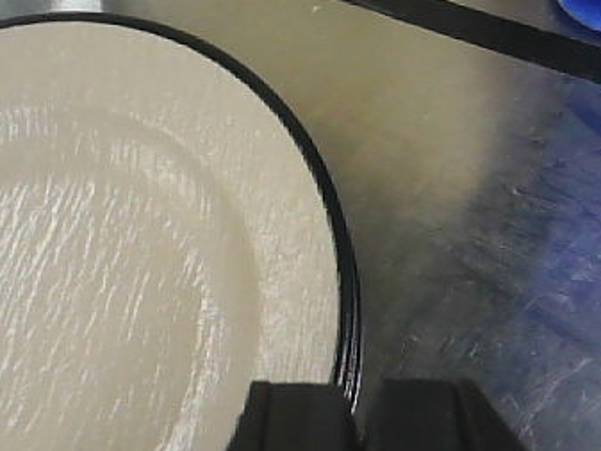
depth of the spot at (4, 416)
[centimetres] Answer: About 29.2 cm.
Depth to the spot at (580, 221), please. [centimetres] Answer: About 31.6 cm.
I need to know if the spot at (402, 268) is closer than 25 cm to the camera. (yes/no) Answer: No.
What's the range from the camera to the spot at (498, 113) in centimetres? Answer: About 34.1 cm.
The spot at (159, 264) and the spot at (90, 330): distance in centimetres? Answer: About 3.2 cm.
